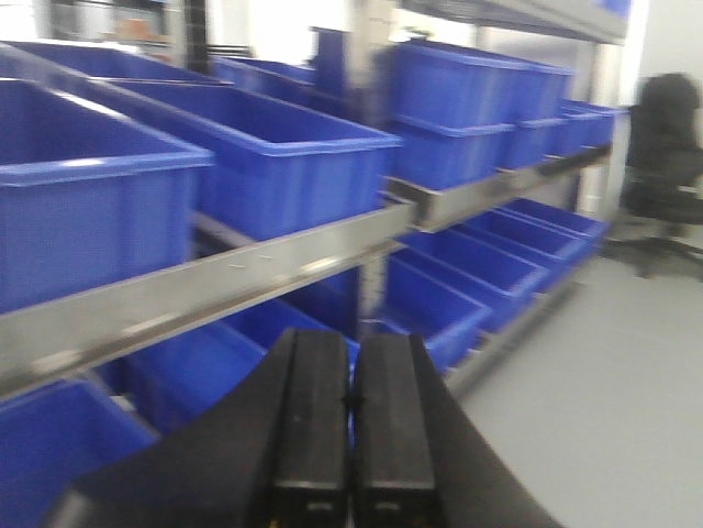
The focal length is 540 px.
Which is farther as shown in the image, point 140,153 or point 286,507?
point 140,153

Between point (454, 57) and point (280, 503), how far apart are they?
3.778 feet

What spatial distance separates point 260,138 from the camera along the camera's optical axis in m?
1.196

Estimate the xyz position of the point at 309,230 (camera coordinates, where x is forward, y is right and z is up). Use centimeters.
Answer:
(92.7, -4.7, 1.3)

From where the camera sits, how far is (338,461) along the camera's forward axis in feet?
0.274

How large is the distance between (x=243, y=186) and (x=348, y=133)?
31.8 cm

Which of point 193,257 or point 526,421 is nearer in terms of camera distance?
point 193,257

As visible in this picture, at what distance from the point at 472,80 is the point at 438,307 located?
75.0 centimetres

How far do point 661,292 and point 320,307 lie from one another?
216.9cm

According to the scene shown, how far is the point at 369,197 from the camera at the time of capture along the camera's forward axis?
41.56 inches

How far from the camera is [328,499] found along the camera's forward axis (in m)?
0.079

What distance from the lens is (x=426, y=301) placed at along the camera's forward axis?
173.4 cm

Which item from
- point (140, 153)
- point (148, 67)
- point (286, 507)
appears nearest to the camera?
point (286, 507)

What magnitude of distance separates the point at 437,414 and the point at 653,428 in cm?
192.3

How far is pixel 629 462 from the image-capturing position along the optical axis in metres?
1.510

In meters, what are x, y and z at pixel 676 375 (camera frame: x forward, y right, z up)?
(1.967, 1.225, -0.496)

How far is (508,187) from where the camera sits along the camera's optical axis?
63.51 inches

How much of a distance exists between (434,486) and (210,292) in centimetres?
74.8

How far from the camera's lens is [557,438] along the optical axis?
1603 mm

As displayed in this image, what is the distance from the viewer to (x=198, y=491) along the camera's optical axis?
0.064 metres

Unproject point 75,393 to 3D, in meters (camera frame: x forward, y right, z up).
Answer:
(0.987, -0.470, -0.280)

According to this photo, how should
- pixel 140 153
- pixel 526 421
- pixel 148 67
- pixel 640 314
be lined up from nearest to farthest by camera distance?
pixel 140 153 < pixel 148 67 < pixel 526 421 < pixel 640 314
